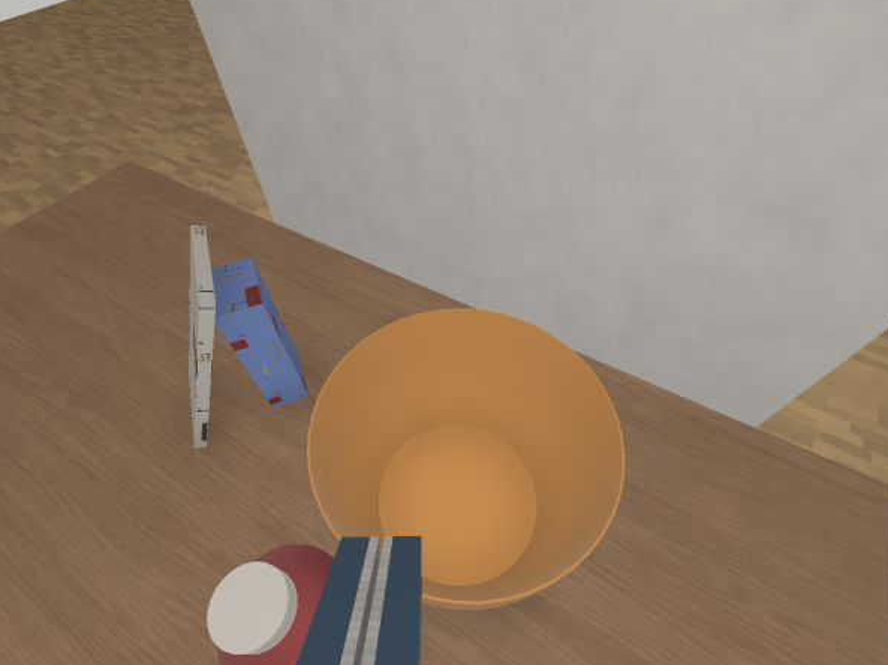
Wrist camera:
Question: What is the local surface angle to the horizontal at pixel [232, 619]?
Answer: 0 deg

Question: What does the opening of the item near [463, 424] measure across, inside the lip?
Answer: 16.4 cm

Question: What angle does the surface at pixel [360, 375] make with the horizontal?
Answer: 87 deg

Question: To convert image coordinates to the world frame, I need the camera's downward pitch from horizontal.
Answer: 52 deg

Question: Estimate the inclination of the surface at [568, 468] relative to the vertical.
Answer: 12 deg

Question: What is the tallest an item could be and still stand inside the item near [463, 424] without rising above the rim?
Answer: 12.4 cm

